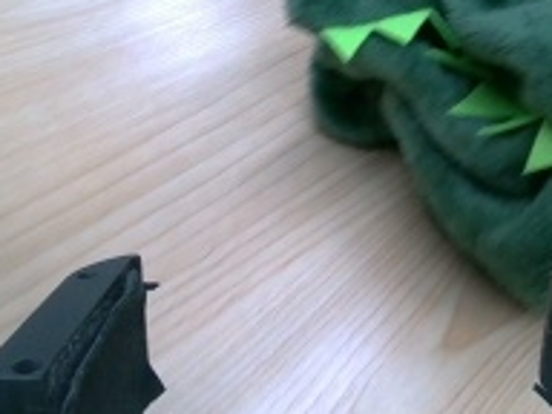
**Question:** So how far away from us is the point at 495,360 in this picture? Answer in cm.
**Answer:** 19.0 cm.

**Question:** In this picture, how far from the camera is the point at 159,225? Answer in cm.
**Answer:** 21.5 cm.

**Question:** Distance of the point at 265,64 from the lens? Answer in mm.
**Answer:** 271 mm.

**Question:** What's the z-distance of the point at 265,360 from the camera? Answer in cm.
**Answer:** 18.6 cm.

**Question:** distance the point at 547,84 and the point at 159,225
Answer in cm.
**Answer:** 12.8 cm.

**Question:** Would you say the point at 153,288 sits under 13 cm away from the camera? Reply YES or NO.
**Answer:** NO.

